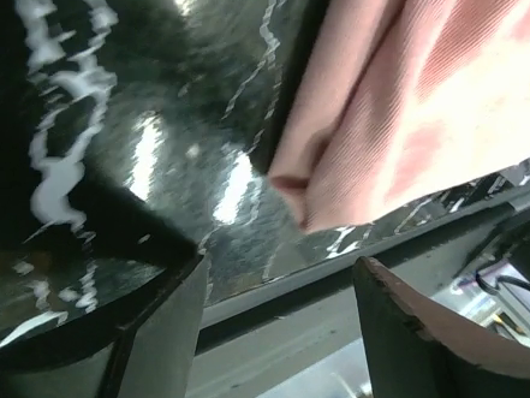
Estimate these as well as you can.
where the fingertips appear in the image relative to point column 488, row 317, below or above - Above
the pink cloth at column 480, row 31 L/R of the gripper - Right
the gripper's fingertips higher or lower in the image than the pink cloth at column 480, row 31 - Lower
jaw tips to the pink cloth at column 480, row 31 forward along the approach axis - 19 millimetres
